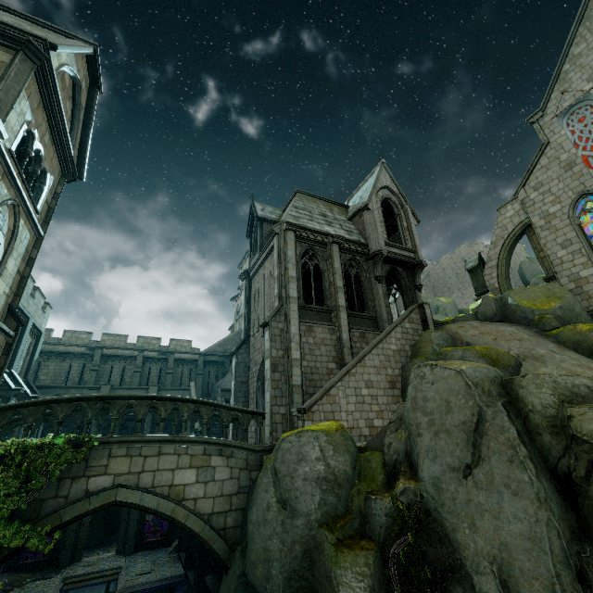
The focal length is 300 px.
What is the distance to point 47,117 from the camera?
12.1 metres

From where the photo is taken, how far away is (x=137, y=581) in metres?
16.0

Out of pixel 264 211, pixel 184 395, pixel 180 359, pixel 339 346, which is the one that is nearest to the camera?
pixel 339 346

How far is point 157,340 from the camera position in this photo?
98.9 ft

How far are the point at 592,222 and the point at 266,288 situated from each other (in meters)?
24.6

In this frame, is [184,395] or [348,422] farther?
[184,395]

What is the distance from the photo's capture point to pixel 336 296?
18047 mm

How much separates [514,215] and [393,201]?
844 cm

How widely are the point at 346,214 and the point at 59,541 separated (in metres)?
30.3

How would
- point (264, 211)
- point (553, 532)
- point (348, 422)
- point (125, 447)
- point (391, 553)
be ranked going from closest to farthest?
point (553, 532), point (391, 553), point (125, 447), point (348, 422), point (264, 211)

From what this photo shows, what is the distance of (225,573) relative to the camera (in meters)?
8.57

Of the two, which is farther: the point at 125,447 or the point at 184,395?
the point at 184,395

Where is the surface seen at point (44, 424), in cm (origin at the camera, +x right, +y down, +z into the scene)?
(-1776, 906, 2094)

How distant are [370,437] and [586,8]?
97.6ft

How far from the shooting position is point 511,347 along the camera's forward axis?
44.1ft

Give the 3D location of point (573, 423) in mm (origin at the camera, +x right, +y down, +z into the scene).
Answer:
(5200, 2395, 5574)

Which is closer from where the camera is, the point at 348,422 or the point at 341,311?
the point at 348,422

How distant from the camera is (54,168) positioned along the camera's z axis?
44.8 feet

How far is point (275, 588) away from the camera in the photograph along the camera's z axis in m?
7.19

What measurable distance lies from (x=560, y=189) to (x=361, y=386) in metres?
18.4

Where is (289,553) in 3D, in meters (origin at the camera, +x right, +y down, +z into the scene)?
(-0.17, 6.43, 7.42)

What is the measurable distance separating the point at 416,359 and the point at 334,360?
4.24m

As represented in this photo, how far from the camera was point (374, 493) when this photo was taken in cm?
761
